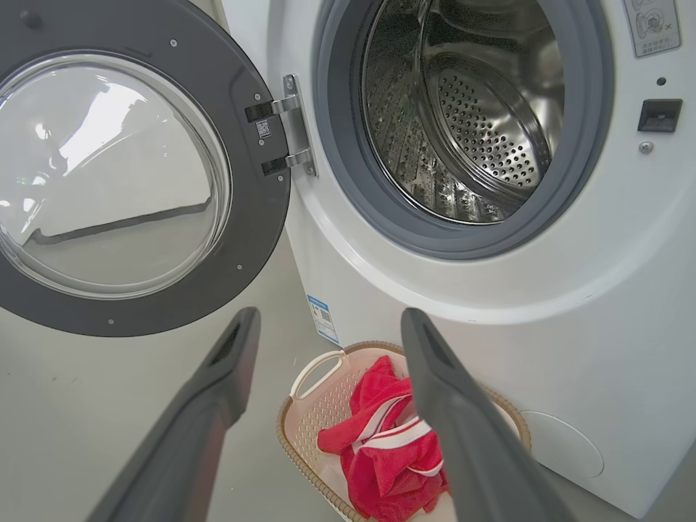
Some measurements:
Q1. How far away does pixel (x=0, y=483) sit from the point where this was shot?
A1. 60.3 cm

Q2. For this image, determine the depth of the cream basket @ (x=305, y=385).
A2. 54.3 cm

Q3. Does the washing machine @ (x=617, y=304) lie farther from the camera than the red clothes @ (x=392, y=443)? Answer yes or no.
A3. no

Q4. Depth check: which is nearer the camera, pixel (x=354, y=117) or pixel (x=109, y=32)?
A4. pixel (x=109, y=32)

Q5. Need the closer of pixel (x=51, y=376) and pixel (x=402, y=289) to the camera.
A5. pixel (x=402, y=289)

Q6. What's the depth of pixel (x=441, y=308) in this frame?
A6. 47.6 cm

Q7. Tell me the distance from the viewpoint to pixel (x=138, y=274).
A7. 45.1 cm

